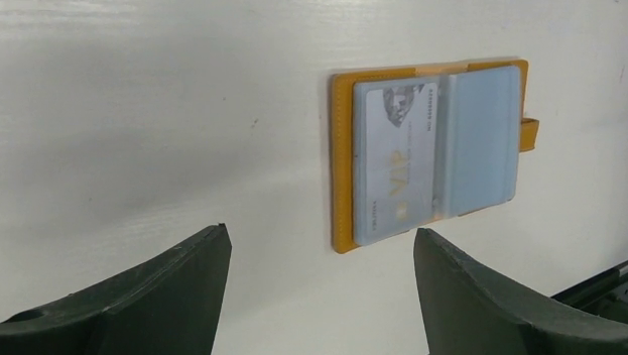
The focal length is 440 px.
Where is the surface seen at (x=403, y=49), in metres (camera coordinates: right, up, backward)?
(0.052, 0.073, -0.249)

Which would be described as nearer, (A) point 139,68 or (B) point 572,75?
(A) point 139,68

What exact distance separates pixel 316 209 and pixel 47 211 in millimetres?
127

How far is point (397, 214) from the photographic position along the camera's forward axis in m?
0.26

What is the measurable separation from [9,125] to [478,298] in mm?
174

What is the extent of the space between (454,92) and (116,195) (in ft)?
0.63

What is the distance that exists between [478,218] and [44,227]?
0.27 metres

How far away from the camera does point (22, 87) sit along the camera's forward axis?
16.7 centimetres

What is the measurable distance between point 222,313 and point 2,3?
164 millimetres

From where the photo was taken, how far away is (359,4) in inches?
8.96

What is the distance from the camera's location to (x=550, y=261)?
1.293ft

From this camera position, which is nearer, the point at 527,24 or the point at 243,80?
the point at 243,80

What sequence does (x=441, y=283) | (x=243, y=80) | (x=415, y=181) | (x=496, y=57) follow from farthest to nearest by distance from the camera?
(x=496, y=57)
(x=415, y=181)
(x=243, y=80)
(x=441, y=283)

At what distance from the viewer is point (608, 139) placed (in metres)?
0.39

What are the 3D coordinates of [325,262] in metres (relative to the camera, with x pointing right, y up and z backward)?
(0.007, -0.051, -0.260)

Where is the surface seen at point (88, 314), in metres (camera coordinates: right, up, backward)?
(-0.038, -0.023, -0.075)

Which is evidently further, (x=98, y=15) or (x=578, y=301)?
(x=578, y=301)

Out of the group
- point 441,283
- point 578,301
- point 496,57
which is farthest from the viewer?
point 578,301

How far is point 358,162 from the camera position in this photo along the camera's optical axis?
0.782ft

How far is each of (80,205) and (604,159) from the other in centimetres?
42.7

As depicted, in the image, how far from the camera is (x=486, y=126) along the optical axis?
28.1 cm

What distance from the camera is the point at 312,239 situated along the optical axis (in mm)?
251

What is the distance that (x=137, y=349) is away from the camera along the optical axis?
0.08 metres
